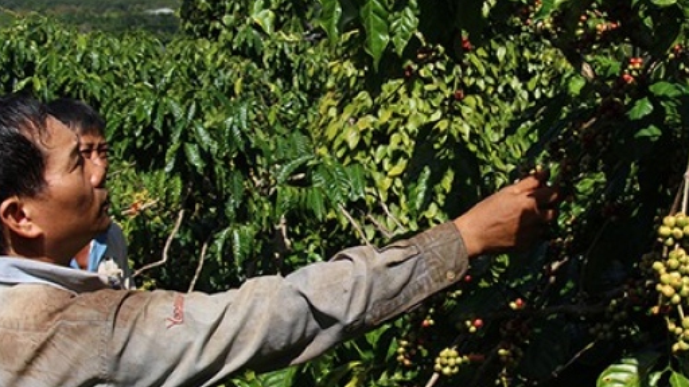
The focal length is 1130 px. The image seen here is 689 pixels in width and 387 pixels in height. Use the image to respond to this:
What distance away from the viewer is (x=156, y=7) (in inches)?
2191

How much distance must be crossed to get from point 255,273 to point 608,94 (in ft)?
8.37

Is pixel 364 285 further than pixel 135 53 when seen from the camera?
No

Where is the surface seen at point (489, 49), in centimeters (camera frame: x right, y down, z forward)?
(94, -94, 730)

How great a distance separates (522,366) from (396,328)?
65 centimetres

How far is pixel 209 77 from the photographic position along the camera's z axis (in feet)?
26.7

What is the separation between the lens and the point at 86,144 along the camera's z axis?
7.12 feet

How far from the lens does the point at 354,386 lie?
2.35m

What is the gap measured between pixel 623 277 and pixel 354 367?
24.5 inches

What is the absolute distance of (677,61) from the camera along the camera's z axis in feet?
7.26

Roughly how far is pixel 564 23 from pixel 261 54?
782 cm

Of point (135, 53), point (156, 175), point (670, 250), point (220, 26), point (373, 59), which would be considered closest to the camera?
point (670, 250)

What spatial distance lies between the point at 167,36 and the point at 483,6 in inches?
625

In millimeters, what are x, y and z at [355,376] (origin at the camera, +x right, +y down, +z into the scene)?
(25, 386, 2400)

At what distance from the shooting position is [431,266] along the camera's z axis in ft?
6.32

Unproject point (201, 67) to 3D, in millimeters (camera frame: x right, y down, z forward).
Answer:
(-1130, -997, 9036)

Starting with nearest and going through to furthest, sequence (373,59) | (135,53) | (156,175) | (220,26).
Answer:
(373,59)
(156,175)
(135,53)
(220,26)

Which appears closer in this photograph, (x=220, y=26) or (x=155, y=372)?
(x=155, y=372)

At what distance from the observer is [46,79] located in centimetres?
629

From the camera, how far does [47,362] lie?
1.81 metres

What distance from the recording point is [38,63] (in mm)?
6472

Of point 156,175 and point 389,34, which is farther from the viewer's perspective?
point 156,175

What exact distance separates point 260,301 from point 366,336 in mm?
997
